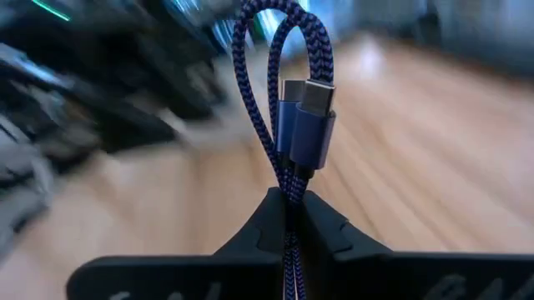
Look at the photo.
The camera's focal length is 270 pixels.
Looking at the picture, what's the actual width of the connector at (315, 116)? About 11 mm
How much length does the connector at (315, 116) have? About 30 mm
